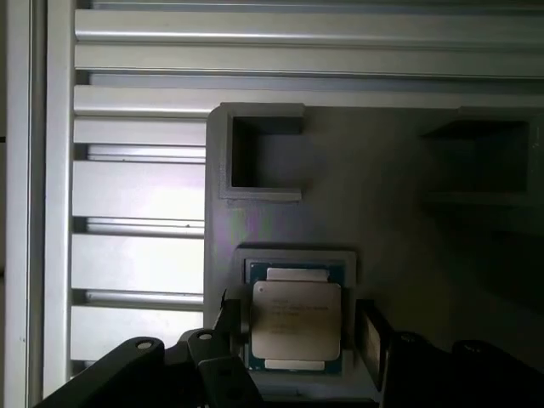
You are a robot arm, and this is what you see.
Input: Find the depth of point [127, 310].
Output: 183 mm.
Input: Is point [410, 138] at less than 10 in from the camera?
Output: Yes.
